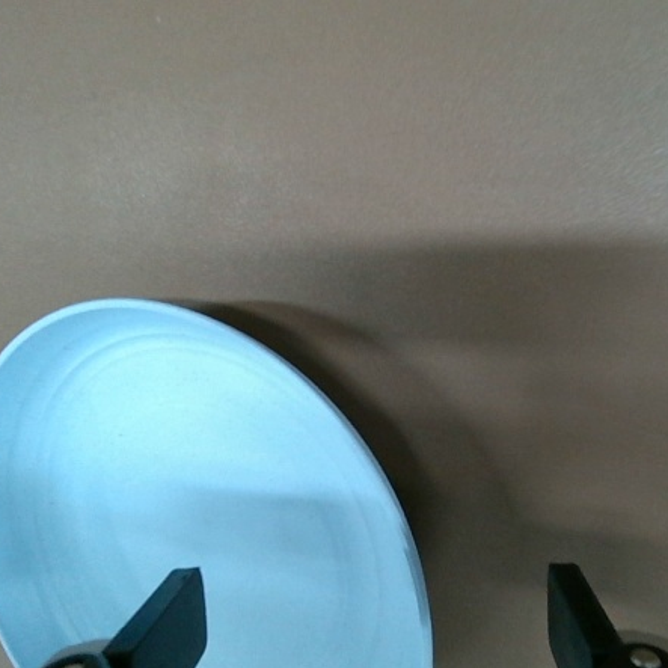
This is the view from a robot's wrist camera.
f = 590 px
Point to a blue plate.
[187, 483]
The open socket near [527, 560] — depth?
The camera can't see the open socket from here.
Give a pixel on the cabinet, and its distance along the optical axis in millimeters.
I can't spot any cabinet.
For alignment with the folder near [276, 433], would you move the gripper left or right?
I can't spot any folder.
